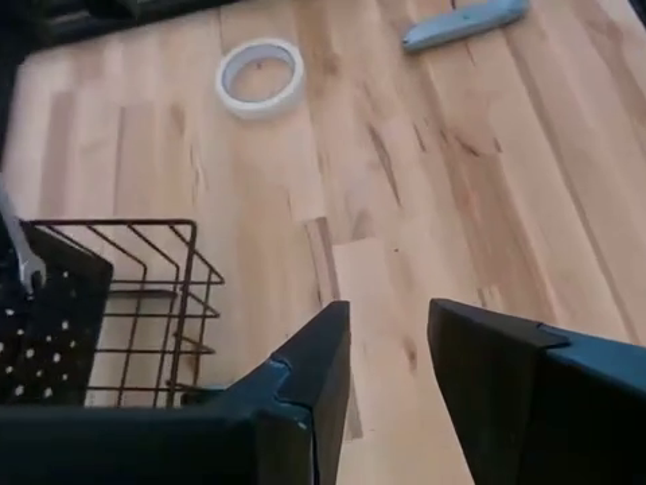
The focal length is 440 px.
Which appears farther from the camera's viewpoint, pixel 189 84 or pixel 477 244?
pixel 189 84

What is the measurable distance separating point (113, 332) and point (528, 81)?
47.7 cm

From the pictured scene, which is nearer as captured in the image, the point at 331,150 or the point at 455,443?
the point at 455,443

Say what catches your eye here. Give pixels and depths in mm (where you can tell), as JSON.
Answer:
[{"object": "white tape roll", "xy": [260, 74], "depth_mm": 505}, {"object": "grey-handled knife", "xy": [469, 20]}]

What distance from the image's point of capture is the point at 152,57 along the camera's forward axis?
1.800 ft

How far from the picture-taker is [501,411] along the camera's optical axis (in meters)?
0.071

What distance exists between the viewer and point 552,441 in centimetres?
5.8

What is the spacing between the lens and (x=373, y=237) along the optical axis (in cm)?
40.3

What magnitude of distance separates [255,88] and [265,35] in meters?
0.080

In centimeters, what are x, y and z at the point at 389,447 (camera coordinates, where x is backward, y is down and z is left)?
(-33.4, 16.0, -5.2)

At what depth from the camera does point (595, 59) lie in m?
0.431

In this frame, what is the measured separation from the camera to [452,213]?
0.398m

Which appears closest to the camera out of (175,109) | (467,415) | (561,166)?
(467,415)

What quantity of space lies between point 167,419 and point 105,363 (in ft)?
1.382

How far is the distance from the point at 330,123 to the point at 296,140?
0.131ft

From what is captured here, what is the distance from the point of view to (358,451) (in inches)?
13.28

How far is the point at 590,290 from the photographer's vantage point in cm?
34.8

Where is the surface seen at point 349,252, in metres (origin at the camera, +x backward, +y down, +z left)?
(-0.403, 0.009, -0.025)
